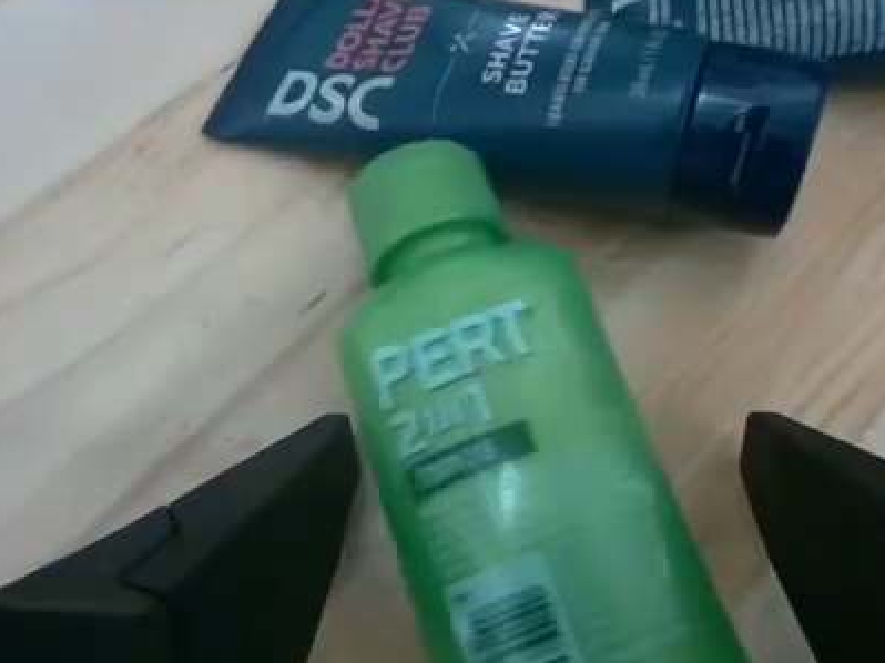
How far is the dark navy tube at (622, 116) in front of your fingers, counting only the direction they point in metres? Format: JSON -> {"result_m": 0.013}
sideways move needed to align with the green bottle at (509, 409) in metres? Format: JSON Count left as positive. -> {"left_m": 0.008}
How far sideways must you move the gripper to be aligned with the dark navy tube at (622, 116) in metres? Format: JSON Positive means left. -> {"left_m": -0.009}
